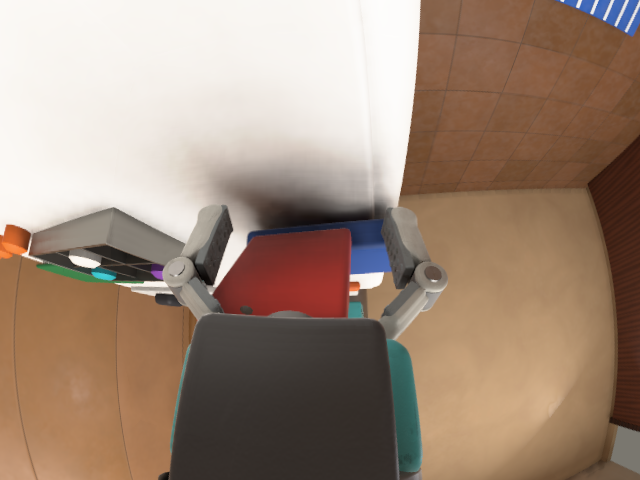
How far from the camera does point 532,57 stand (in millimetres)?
674

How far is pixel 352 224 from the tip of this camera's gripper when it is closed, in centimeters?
3.9

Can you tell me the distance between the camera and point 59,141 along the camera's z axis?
0.231 feet

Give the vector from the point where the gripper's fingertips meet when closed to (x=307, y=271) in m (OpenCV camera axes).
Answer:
(0.001, 0.024, -0.006)

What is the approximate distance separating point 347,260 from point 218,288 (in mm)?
59

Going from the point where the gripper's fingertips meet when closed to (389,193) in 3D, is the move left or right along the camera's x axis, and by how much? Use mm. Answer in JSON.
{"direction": "right", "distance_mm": 46}

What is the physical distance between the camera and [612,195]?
4.021 ft

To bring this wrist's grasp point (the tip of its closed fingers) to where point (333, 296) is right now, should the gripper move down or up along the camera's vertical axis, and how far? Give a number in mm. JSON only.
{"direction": "down", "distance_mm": 31}

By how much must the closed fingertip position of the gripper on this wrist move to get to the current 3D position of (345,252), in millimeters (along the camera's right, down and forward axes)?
(18, 16, 5)

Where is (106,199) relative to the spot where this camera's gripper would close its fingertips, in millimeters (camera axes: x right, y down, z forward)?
(-125, -14, 6)

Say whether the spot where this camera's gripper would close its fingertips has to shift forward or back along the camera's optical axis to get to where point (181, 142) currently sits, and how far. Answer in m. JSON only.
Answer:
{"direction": "back", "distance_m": 0.030}

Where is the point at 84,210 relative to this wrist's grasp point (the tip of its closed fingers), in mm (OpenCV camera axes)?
(-160, -10, 15)

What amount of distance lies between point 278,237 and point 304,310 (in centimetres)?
6.8

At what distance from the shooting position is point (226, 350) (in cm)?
3.6

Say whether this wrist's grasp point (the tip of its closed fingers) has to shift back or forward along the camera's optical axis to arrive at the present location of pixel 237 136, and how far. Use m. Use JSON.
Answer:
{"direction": "back", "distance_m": 0.029}

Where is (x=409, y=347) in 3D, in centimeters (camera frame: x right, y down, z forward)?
(60.6, 72.8, 163.4)

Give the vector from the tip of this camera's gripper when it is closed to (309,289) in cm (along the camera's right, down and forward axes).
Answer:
(0.2, 3.0, -1.8)

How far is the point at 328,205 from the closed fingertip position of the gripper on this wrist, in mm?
35

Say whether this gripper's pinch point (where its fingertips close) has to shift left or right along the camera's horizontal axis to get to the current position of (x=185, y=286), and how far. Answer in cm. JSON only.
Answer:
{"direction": "left", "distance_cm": 4.0}

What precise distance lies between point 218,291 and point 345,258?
58 mm
